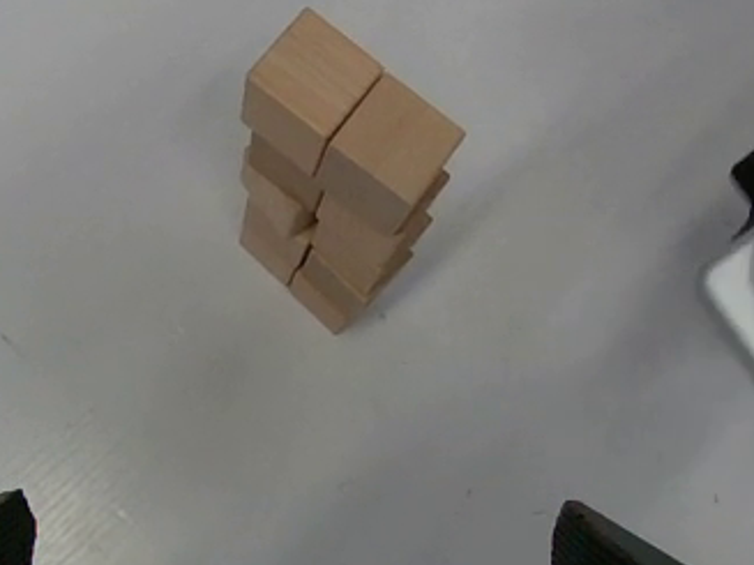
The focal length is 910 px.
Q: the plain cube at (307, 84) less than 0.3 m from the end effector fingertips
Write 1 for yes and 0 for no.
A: 1
